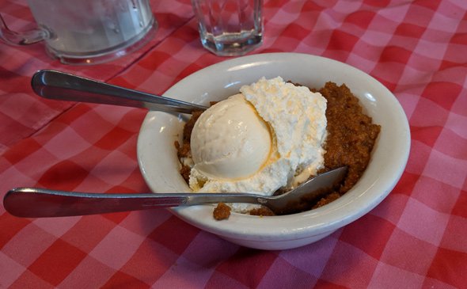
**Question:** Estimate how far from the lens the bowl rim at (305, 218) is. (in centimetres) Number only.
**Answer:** 33.2

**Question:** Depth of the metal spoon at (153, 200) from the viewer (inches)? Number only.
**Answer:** 13.1

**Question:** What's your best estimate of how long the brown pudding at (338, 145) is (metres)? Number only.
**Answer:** 0.123

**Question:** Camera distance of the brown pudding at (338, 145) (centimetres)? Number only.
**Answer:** 37.8

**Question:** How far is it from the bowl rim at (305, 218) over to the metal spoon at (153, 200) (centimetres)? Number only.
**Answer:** 8.2

